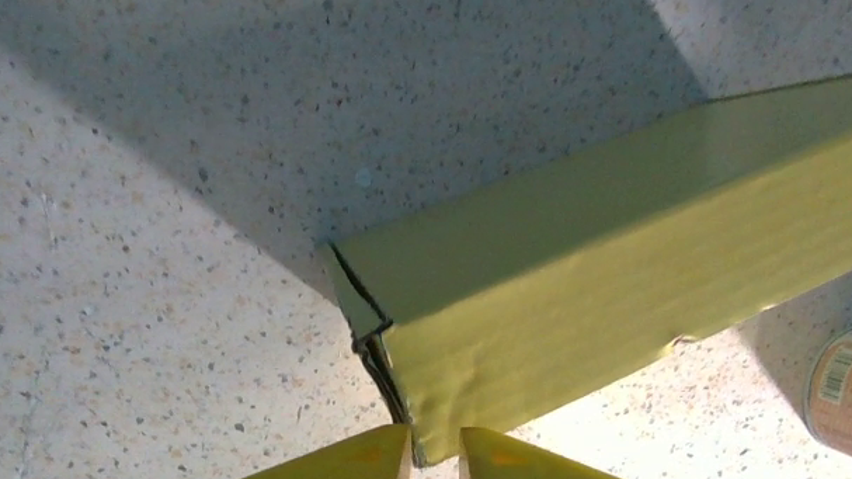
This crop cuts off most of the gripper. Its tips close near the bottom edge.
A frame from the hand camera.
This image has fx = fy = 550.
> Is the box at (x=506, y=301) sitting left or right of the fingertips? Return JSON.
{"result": "right"}
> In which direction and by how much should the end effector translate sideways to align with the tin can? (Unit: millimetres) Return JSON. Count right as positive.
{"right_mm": 208}
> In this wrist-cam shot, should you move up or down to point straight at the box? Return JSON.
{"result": "up"}
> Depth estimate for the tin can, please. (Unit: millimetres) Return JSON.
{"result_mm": 277}
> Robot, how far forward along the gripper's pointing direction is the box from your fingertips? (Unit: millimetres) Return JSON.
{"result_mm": 26}
